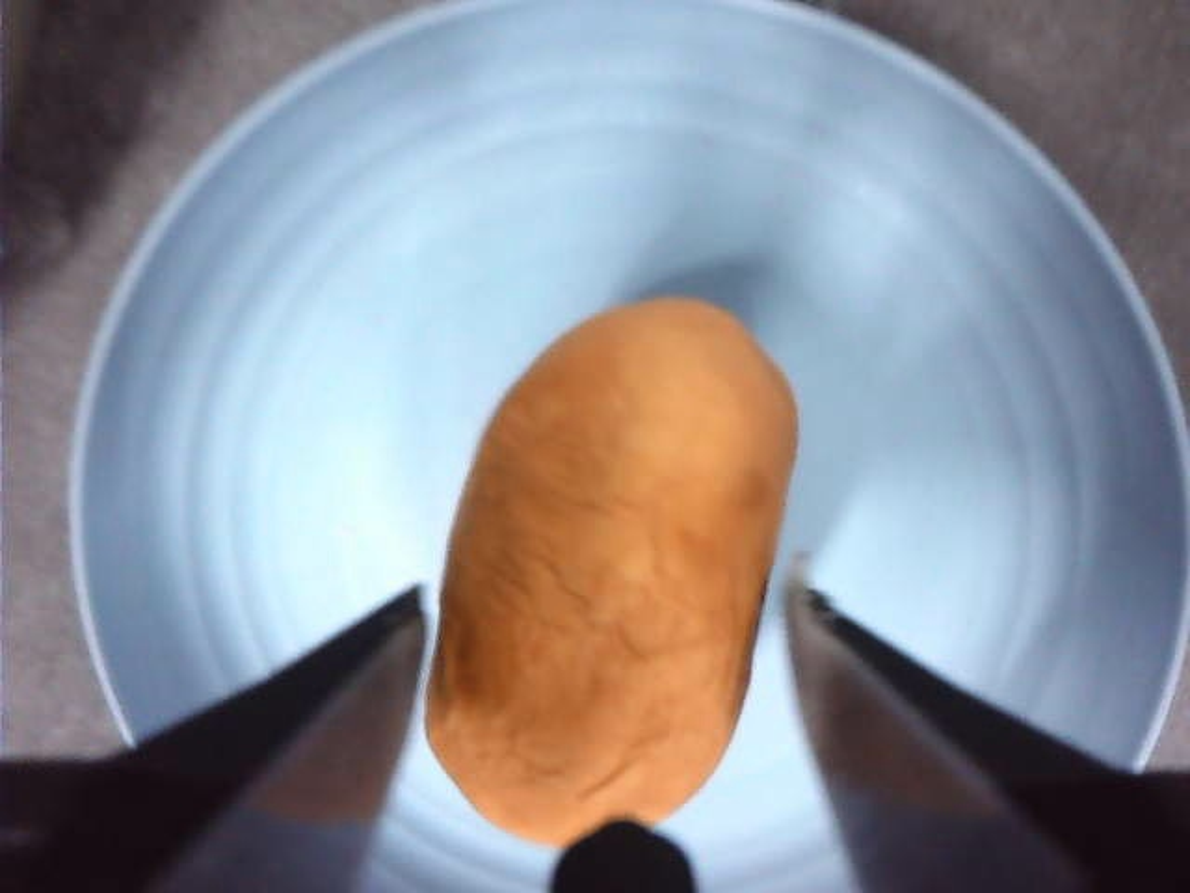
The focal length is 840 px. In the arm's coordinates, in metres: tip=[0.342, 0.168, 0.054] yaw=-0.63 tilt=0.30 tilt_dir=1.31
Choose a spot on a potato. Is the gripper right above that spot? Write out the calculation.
Potato: at (614, 579)
Spot straight below the gripper: (609, 605)
Error right in the image ≈ 0.002 m
Error up in the image ≈ 0.009 m
Image right, in the arm's axes = (cos(yaw), sin(yaw)) = (cos(-0.63), sin(-0.63)) = (0.808, -0.589)
Image up, in the arm's axes = (-sin(yaw), cos(yaw)) = (0.589, 0.808)
Move = error right * image right + error up * image up = 0.002 * (0.808, -0.589) + 0.009 * (0.589, 0.808) = (0.007, 0.006) m
Goal = tip + move = (0.342, 0.168) + (0.007, 0.006) = (0.349, 0.174) m
Distance to move = sqrt(0.007^2 + 0.006^2) = 0.009 m
Lined up (within 0.02 m)? 0.009 < 0.02, so yes
